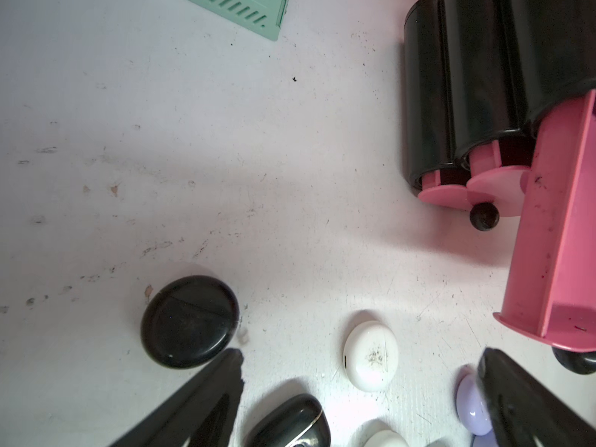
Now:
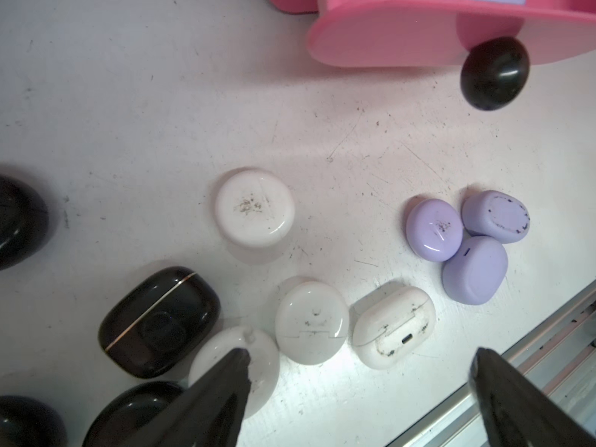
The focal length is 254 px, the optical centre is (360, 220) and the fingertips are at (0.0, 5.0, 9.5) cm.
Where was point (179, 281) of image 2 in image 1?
[316, 415]
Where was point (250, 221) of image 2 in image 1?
[372, 370]
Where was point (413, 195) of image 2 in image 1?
[464, 364]
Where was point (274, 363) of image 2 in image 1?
out of view
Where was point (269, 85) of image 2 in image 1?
[395, 247]
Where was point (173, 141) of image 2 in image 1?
[327, 276]
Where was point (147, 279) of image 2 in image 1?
[291, 402]
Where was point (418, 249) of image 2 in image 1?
[462, 415]
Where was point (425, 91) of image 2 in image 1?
[484, 277]
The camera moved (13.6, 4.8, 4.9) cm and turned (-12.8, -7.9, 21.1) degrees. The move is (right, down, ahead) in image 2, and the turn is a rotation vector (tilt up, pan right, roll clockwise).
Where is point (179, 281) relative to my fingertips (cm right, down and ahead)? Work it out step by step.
Same point in image 1: (316, 415)
Lens distortion: small
Corrected for the turn = (316, 415) rotated by (12.8, 7.9, -21.1) degrees = (408, 335)
Disparity in x = 408 - 179 = 229 px
Pixels from centre = 408 - 360 = 48 px
Depth = (focal length * move right - pixels from centre * move ahead) / disparity = (254 * 13.6 - 48 * 4.9) / 229 = (3454.4 - 235.2) / 229 = 3219.2 / 229 = 14.1 cm
Right of the camera ≈ -10.1 cm
Down from the camera ≈ 3.2 cm
Offset = (right, down, depth) - fingertips = (-10.1, 3.2, 14.1) - (0.0, 5.0, 9.5) = (-10.1, -1.8, 4.6) cm
Between the fingers? no
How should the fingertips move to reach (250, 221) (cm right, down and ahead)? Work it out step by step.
Same point in image 1: (372, 370)
Lens distortion: small
Corrected for the turn = (372, 370) rotated by (12.8, 7.9, -21.1) degrees = (444, 286)
Disparity in x = 444 - 250 = 194 px
Pixels from centre = 444 - 360 = 84 px
Depth = (focal length * move right - pixels from centre * move ahead) / disparity = (254 * 13.6 - 84 * 4.9) / 194 = (3454.4 - 411.6) / 194 = 3042.8 / 194 = 15.7 cm
Right of the camera = (x - centre x) * depth / focal length = (250 - 360) * 15.7 / 254 = -6.8 cm
Down from the camera = (y - centre y) * depth / focal length = (221 - 220) * 15.7 / 254 = 0.1 cm
Offset = (right, down, depth) - fingertips = (-6.8, 0.1, 15.7) - (0.0, 5.0, 9.5) = (-6.8, -4.9, 6.2) cm
Between the fingers? no
